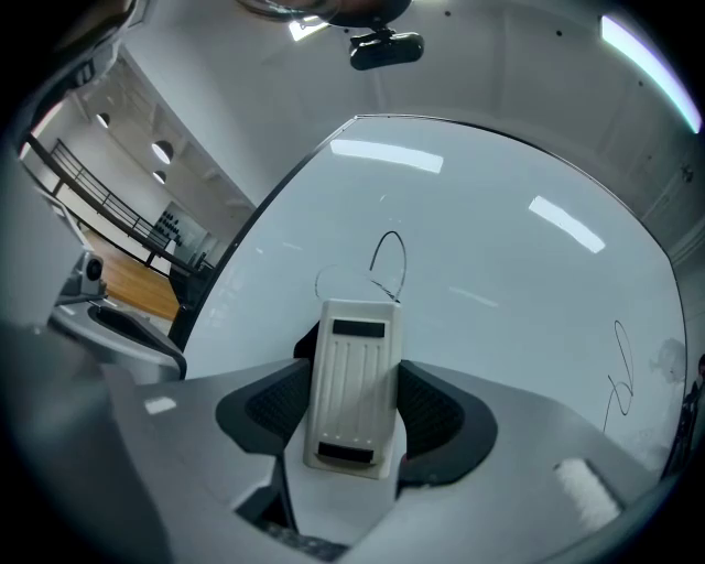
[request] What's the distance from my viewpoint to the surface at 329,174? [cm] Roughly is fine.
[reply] The camera is separated from the surface at 329,174 by 23 centimeters.
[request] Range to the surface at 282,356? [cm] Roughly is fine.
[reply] The range from the camera to the surface at 282,356 is 14 centimeters.
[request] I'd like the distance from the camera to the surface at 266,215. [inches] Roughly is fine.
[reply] The surface at 266,215 lies at roughly 9 inches from the camera.
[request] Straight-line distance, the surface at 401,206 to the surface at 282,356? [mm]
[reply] The surface at 282,356 lies at a distance from the surface at 401,206 of about 197 millimeters.
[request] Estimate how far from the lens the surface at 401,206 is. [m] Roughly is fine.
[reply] The range from the camera to the surface at 401,206 is 0.18 meters.
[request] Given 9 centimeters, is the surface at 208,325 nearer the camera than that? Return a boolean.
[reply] False
